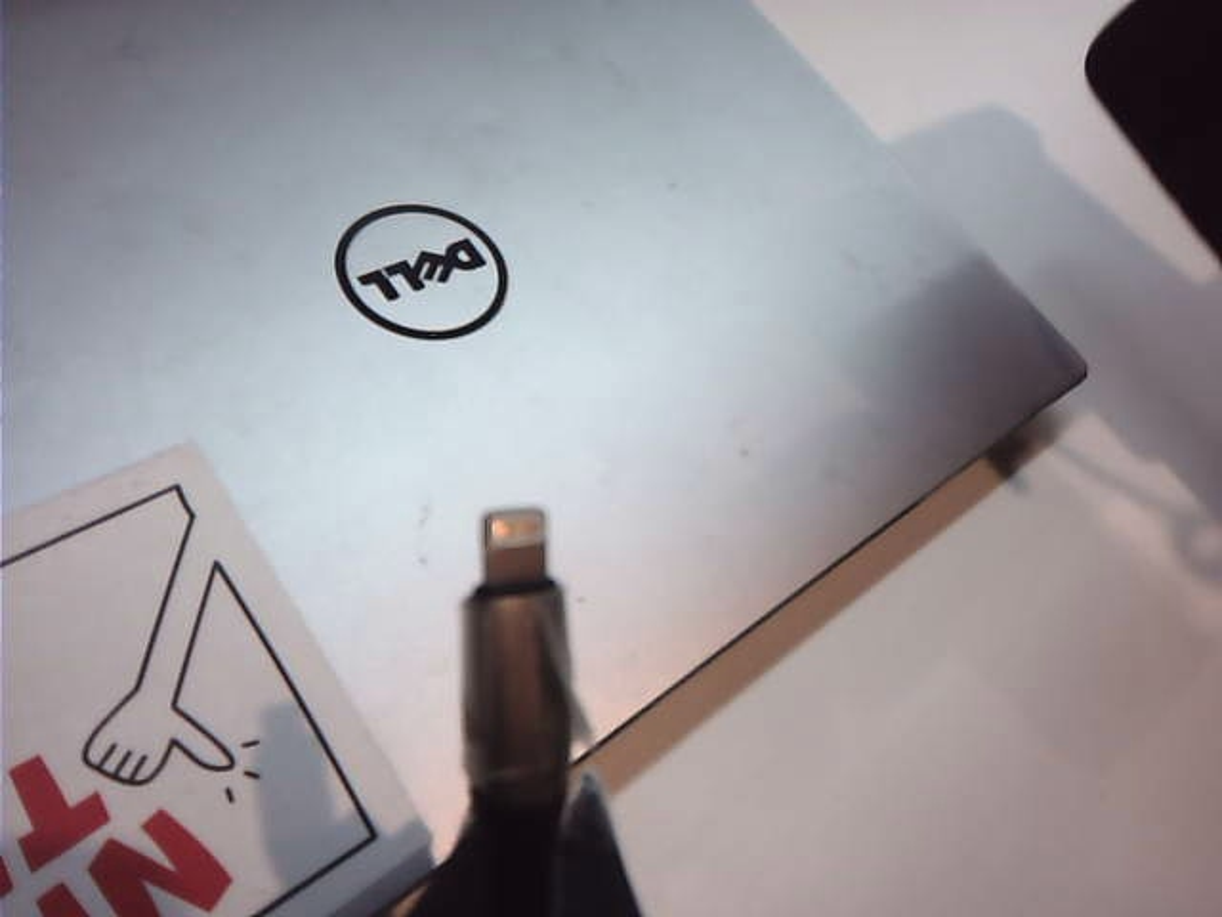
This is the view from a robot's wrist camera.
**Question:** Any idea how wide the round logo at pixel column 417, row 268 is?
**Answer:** Somewhere near 1.6 in.

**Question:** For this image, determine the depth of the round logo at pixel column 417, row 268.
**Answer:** The round logo at pixel column 417, row 268 sits about 8.3 in away.

